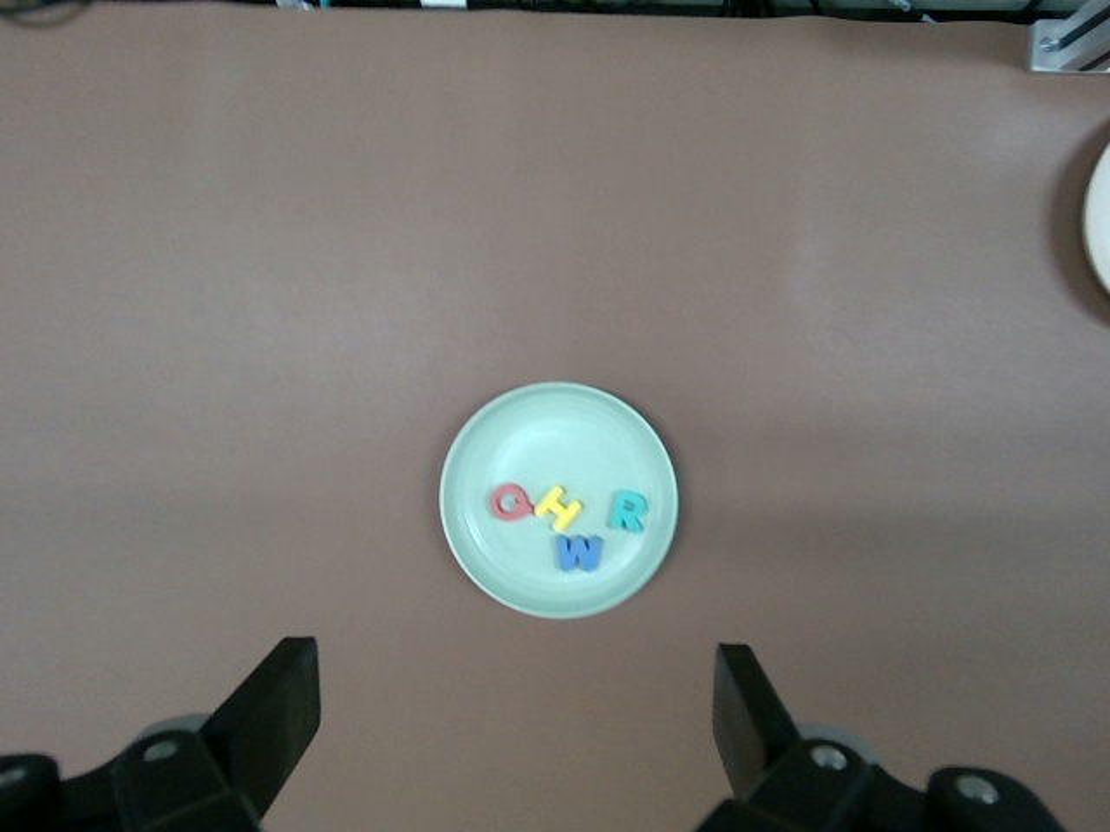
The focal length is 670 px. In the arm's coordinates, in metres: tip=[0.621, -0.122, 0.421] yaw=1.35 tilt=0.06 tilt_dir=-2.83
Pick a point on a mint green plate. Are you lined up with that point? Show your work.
Mint green plate: at (541, 437)
Spot straight below the gripper: (564, 475)
Error right in the picture ≈ -0.018 m
Error up in the picture ≈ 0.034 m
Picture right, in the arm's axes = (cos(yaw), sin(yaw)) = (cos(1.35), sin(1.35)) = (0.219, 0.976)
Picture up, in the arm's axes = (-sin(yaw), cos(yaw)) = (-0.976, 0.219)
Move = error right × picture right + error up × picture up = -0.018 × (0.219, 0.976) + 0.034 × (-0.976, 0.219) = (-0.037, -0.010) m
Target = tip + move = (0.621, -0.122) + (-0.037, -0.010) = (0.584, -0.132) m
Distance to move = √((-0.037)² + (-0.010)²) = 0.038 m
Lined up (within 0.02 m)? 0.038 ≥ 0.02, so no
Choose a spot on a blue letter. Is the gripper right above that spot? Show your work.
Blue letter: at (576, 550)
Spot straight below the gripper: (564, 475)
Error right in the picture ≈ 0.009 m
Error up in the picture ≈ -0.065 m
Picture right, in the arm's axes = (cos(yaw), sin(yaw)) = (cos(1.35), sin(1.35)) = (0.219, 0.976)
Picture up, in the arm's axes = (-sin(yaw), cos(yaw)) = (-0.976, 0.219)
Move = error right × picture right + error up × picture up = 0.009 × (0.219, 0.976) + (-0.065) × (-0.976, 0.219) = (0.065, -0.005) m
Target = tip + move = (0.621, -0.122) + (0.065, -0.005) = (0.686, -0.127) m
Distance to move = √(0.065² + (-0.005)²) = 0.065 m
Lined up (within 0.02 m)? 0.065 ≥ 0.02, so no
